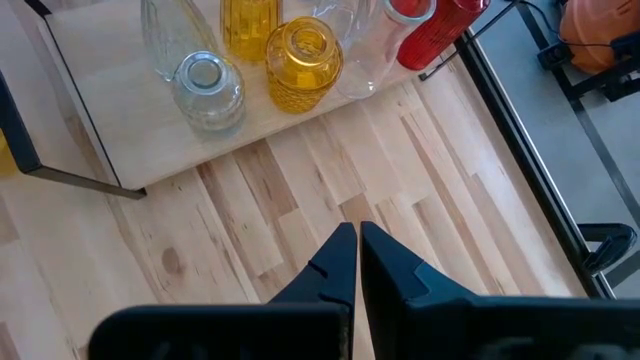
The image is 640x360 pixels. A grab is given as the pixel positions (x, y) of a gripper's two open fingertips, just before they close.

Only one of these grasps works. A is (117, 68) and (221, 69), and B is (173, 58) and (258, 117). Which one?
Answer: B

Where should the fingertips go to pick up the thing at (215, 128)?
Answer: [[162, 106], [256, 85]]

